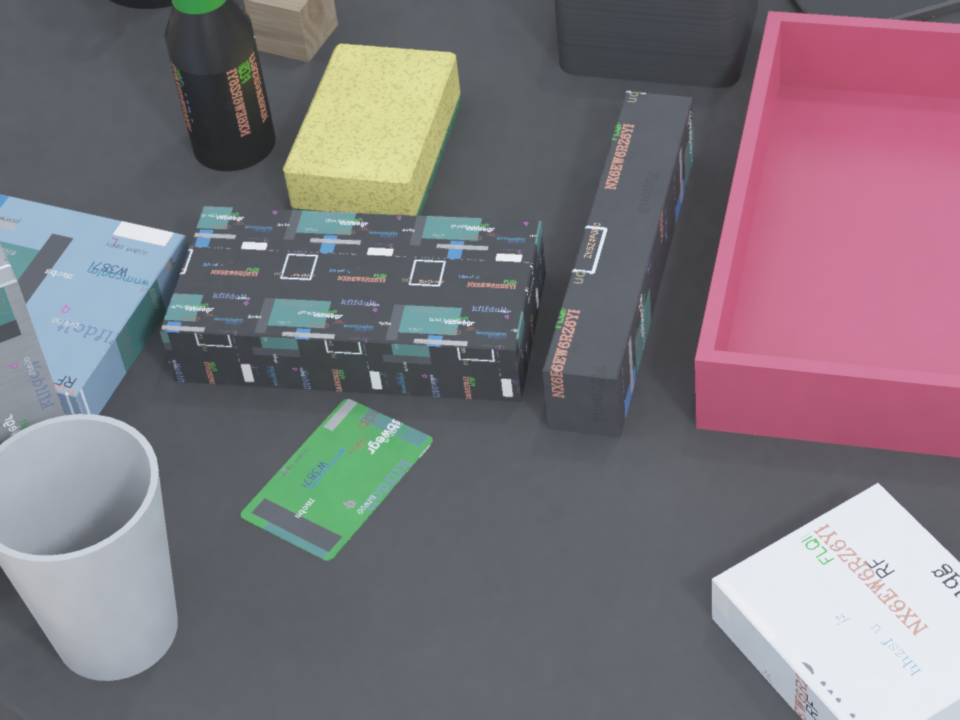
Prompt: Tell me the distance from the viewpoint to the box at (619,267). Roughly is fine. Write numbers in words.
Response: One thousand twenty-one millimetres.

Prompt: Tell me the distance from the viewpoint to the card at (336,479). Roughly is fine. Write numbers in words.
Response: One thousand one millimetres.

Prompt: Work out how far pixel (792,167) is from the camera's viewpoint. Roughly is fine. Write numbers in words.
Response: One thousand one hundred seventeen millimetres.

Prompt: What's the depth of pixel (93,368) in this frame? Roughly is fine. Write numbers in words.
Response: One thousand twenty-nine millimetres.

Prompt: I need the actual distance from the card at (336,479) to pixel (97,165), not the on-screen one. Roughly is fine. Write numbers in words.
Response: Two hundred eighty millimetres.

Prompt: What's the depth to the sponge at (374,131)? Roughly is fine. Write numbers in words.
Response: One thousand one hundred eighteen millimetres.

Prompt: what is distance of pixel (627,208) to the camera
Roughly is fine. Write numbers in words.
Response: One thousand forty-nine millimetres.

